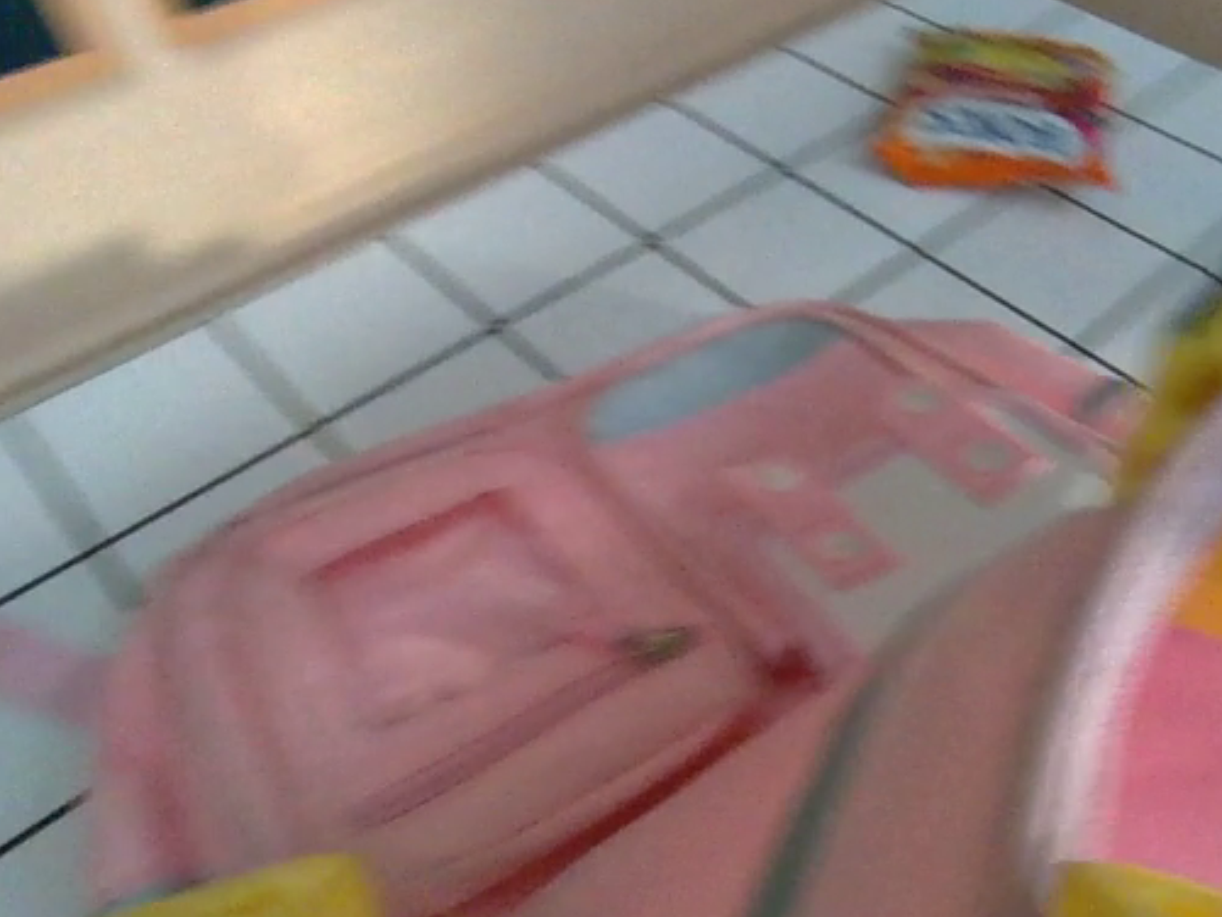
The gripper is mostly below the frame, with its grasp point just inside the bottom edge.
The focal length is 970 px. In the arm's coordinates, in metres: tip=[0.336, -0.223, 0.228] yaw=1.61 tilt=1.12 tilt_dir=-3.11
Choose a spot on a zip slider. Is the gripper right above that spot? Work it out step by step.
Zip slider: at (652, 647)
Where the gripper would land: below the picture
Gap right in the picture ≈ -0.012 m
Gap up in the picture ≈ 0.117 m
Picture right, in the arm's axes = (cos(yaw), sin(yaw)) = (cos(1.61), sin(1.61)) = (-0.039, 0.999)
Picture up, in the arm's axes = (-sin(yaw), cos(yaw)) = (-0.999, -0.039)
Move = gap right · picture right + gap up · picture up = -0.012 · (-0.039, 0.999) + 0.117 · (-0.999, -0.039) = (-0.116, -0.017) m
New position = tip + move = (0.336, -0.223) + (-0.116, -0.017) = (0.220, -0.240) m
Distance to move = √((-0.116)² + (-0.017)²) = 0.117 m
Lined up (within 0.02 m)? 0.117 ≥ 0.02, so no
